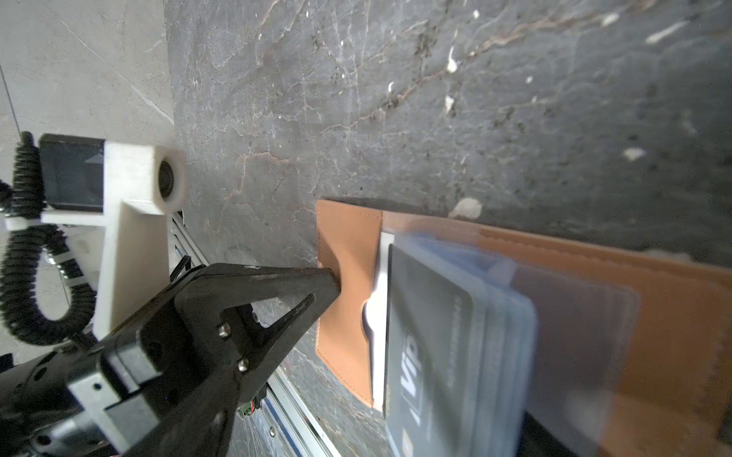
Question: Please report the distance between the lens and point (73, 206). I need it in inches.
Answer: around 4.4 in

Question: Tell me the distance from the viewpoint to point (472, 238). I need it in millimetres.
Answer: around 97 mm

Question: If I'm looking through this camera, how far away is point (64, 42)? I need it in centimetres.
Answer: around 37.2 cm

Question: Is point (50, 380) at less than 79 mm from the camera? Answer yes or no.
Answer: no

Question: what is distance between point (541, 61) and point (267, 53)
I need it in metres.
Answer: around 0.174 m

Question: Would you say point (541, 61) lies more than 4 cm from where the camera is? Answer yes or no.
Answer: yes

